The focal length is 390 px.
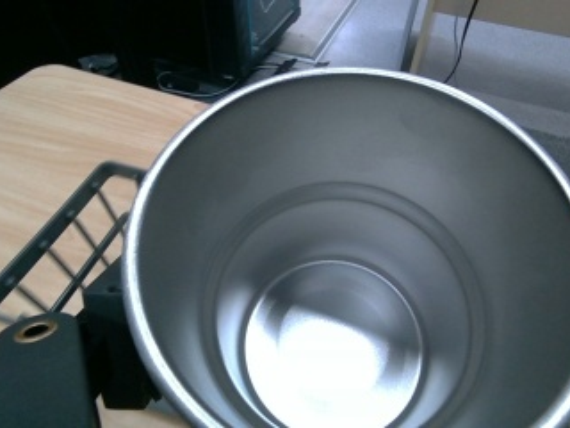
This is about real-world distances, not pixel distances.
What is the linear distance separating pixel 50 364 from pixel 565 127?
1797 millimetres

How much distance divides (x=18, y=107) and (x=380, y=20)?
1970 mm

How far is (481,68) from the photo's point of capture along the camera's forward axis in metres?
1.688

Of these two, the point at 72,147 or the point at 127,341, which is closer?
the point at 127,341

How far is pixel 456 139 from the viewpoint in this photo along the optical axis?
0.242 feet

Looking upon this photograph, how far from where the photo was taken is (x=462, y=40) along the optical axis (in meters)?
1.829

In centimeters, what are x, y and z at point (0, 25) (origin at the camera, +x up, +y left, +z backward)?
(53.0, 79.7, -114.0)

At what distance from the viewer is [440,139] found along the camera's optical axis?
0.076 m

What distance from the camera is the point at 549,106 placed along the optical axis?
150.5cm

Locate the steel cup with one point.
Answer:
(362, 259)

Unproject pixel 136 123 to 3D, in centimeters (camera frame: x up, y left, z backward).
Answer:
(9.1, 15.0, -40.3)

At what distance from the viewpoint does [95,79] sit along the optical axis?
1.487 ft

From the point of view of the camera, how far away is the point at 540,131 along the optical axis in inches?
55.62

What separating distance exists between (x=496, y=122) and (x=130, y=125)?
1.289 feet

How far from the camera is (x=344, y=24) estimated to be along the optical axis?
197.6cm

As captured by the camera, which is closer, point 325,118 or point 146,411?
point 325,118

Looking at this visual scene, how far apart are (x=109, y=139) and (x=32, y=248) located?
232 millimetres

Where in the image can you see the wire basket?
(59, 250)

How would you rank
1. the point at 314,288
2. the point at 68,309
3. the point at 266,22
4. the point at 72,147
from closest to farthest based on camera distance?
the point at 314,288 < the point at 68,309 < the point at 72,147 < the point at 266,22
